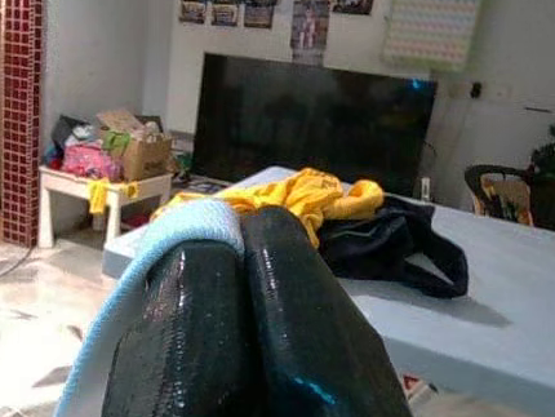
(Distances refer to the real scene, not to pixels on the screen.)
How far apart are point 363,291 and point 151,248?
27.80 inches

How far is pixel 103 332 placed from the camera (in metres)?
0.081

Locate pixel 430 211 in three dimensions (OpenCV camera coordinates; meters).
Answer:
(0.287, 0.006, 1.020)

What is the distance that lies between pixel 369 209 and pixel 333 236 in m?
0.083

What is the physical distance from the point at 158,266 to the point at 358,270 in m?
0.747

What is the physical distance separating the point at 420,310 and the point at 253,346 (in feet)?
2.267

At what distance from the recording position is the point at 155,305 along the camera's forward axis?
0.220ft

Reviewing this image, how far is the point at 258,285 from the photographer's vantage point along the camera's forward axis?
0.230 ft

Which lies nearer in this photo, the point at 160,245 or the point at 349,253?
the point at 160,245

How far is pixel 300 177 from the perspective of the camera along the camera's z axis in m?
0.928

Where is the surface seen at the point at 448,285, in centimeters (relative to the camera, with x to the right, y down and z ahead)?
(24.4, 11.2, 77.6)

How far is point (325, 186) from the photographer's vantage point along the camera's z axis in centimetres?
89.2

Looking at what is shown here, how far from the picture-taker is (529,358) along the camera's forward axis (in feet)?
2.095

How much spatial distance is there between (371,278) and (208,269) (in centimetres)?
76.0

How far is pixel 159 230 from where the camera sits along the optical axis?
3.11 inches

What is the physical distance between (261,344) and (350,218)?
2.595ft

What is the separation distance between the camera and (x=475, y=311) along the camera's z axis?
0.749 metres

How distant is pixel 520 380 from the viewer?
0.602m

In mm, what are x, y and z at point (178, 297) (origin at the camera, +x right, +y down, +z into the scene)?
(-13, 11, 66)
